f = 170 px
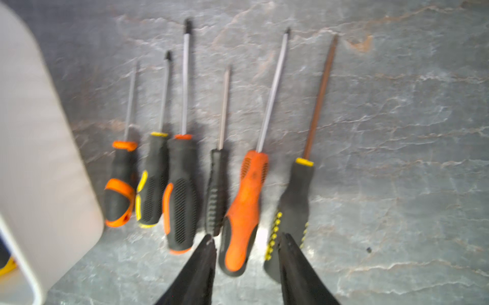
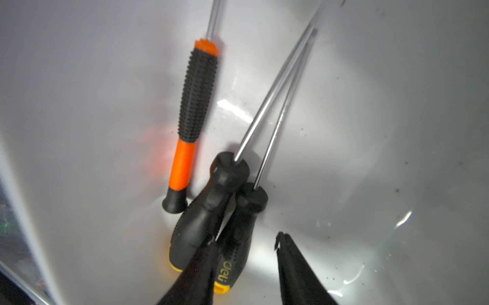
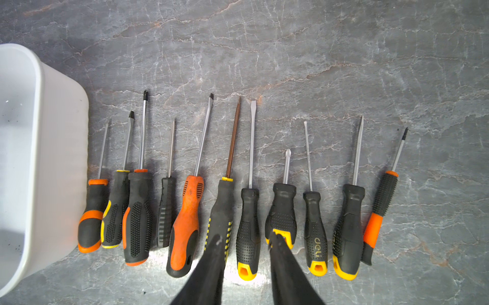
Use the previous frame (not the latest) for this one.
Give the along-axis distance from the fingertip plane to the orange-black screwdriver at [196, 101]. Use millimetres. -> 27 millimetres
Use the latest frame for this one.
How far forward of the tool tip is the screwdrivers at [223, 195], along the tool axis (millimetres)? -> 86 millimetres
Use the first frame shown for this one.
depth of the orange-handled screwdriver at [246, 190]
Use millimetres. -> 141 millimetres
